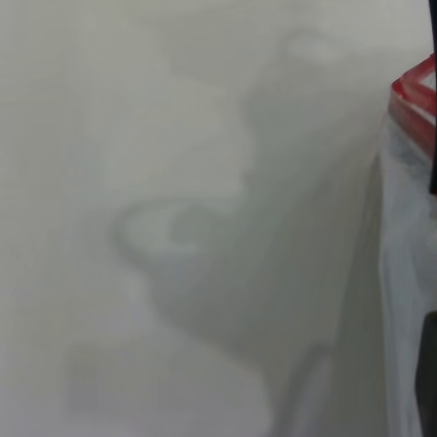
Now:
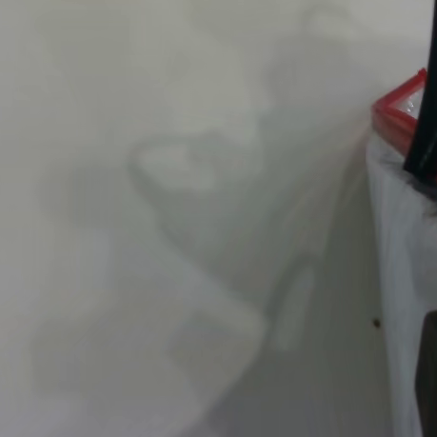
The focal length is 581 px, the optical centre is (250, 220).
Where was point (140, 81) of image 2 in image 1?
[125, 154]
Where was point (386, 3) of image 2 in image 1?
[362, 31]
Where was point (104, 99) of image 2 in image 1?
[92, 179]
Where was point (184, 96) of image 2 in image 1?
[171, 162]
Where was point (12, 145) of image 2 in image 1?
[6, 241]
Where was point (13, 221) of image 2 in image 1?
[15, 320]
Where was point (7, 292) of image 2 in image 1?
[15, 396]
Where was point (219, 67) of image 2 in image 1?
[202, 125]
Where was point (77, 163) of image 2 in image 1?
[72, 249]
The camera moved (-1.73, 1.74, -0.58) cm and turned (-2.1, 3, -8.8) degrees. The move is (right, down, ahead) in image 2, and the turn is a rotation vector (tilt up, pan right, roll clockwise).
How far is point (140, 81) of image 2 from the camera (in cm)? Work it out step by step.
Same point in image 1: (125, 154)
Lens distortion: small
Without the rotation = (125, 154) rotated by (2.1, -3, 8.8) degrees = (106, 110)
Disparity in x = 106 - 140 = -34 px
Pixels from centre = 106 - 250 = -144 px
Depth = (focal length * move right - pixels from centre * move ahead) / disparity = (581 * (-1.73) - (-144) * (-0.58)) / (-34) = (-1005.13 - 83.52) / (-34) = -1088.65 / (-34) = 32.0 cm
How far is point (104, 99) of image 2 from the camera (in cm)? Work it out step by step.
Same point in image 1: (92, 179)
Lens distortion: small
Without the rotation = (92, 179) rotated by (2.1, -3, 8.8) degrees = (68, 130)
Disparity in x = 68 - 104 = -36 px
Pixels from centre = 68 - 250 = -182 px
Depth = (focal length * move right - pixels from centre * move ahead) / disparity = (581 * (-1.73) - (-182) * (-0.58)) / (-36) = (-1005.13 - 105.56) / (-36) = -1110.69 / (-36) = 30.9 cm
